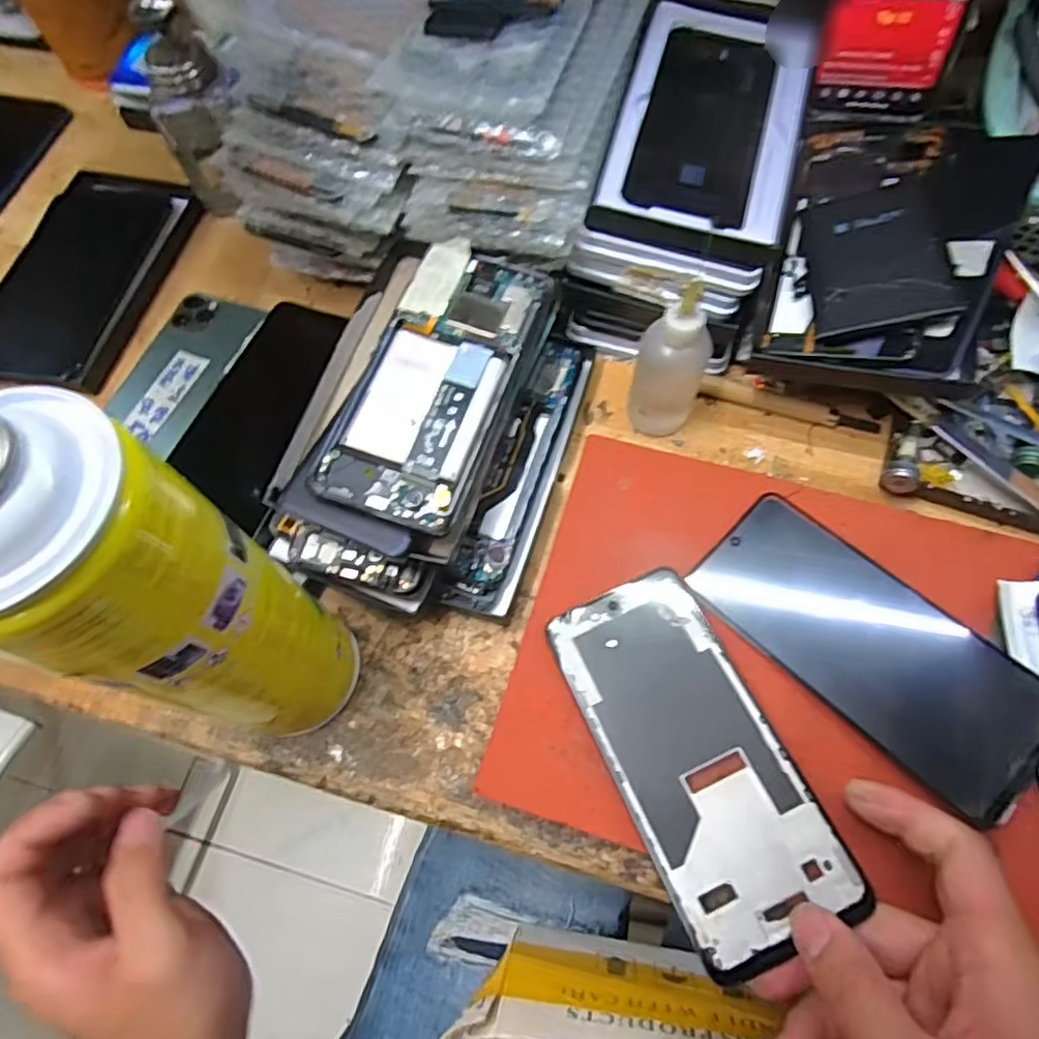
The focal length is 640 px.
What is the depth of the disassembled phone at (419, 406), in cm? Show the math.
Opposite edges: (503, 263), (373, 517)
True size parallel to the image plane ≈ 14.4 cm
Size in pixels = √((503 - 373)² + (517 - 263)²) = 285 px
Distance from the camera = focal length × true size / size in pixels = 640 × 14.4 / 285 = 32.3 cm
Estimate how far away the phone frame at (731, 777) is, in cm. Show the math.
Opposite edges: (603, 593), (794, 955)
True size parallel to the image plane ≈ 18.6 cm
Size in pixels = √((794 - 603)² + (955 - 593)²) = 409 px
Distance from the camera = focal length × true size / size in pixels = 640 × 18.6 / 409 = 29.1 cm
